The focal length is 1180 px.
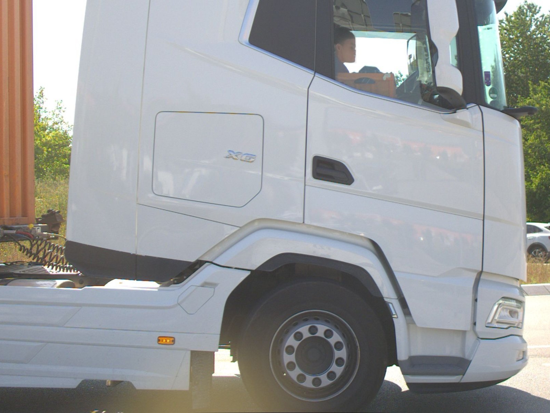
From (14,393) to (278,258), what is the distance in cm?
264

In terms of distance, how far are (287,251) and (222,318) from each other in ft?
1.95

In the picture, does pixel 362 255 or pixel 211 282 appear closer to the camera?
pixel 362 255

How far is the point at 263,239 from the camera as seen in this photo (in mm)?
7671

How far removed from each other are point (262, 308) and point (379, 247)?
85 cm

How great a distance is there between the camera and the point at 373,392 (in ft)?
30.0

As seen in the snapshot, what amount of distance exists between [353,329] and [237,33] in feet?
6.67

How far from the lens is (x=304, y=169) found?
24.8 ft

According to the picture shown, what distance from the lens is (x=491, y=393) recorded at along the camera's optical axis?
9278 millimetres

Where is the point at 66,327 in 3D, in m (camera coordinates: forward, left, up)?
(7.67, 1.35, -0.78)

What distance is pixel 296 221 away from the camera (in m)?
7.56

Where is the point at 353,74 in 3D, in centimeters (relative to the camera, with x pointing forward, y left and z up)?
(759, -51, 84)

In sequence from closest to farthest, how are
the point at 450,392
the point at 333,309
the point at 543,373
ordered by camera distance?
1. the point at 333,309
2. the point at 450,392
3. the point at 543,373

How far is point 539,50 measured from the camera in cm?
7276

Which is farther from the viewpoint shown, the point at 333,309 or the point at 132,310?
the point at 333,309

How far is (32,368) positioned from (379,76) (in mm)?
2927

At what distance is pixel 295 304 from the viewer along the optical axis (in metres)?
7.62

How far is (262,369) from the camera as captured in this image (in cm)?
760

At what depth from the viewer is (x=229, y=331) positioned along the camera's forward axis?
766 cm

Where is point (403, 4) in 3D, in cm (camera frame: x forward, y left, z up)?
(726, -79, 123)

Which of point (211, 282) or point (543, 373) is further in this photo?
point (543, 373)

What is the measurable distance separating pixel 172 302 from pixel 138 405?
1.32m

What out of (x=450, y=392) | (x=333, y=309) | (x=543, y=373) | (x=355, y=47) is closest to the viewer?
(x=355, y=47)
